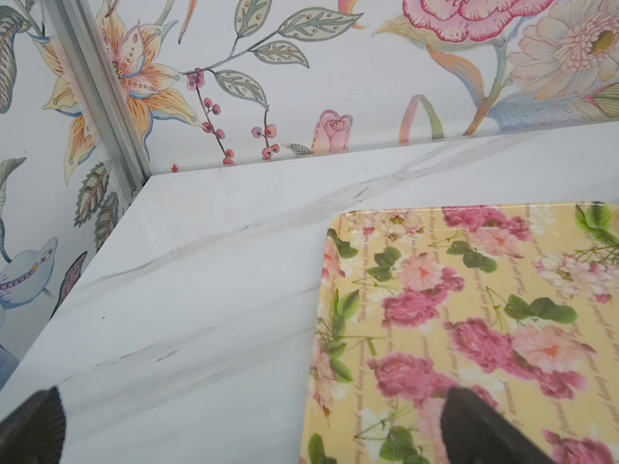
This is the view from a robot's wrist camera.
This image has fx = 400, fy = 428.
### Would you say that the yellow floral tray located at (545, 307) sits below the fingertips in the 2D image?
No.

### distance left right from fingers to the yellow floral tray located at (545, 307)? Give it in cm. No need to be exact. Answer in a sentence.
The TCP must translate sideways to align with the yellow floral tray located at (545, 307), by 18 centimetres right.

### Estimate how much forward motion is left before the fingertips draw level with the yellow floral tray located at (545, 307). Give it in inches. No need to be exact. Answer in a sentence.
For the fingertips to be even with the yellow floral tray located at (545, 307), the arm must advance 5 inches.

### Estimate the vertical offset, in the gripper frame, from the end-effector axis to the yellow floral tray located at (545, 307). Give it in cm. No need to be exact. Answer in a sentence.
The up/down move of the end effector in its own frame that lines it up with the yellow floral tray located at (545, 307) is 8 centimetres down.

